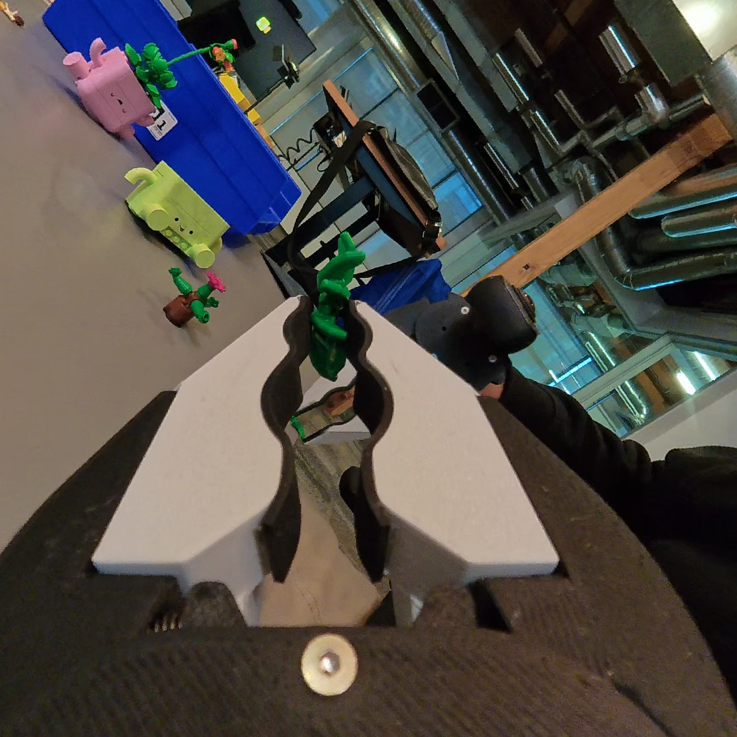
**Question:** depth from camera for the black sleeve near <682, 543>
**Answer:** The black sleeve near <682, 543> lies at roughly 34.9 centimeters from the camera.

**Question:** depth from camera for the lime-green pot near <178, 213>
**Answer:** The lime-green pot near <178, 213> lies at roughly 32.9 centimeters from the camera.

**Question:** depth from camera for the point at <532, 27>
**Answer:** The point at <532, 27> lies at roughly 407.4 centimeters from the camera.

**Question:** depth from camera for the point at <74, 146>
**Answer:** The point at <74, 146> lies at roughly 30.5 centimeters from the camera.

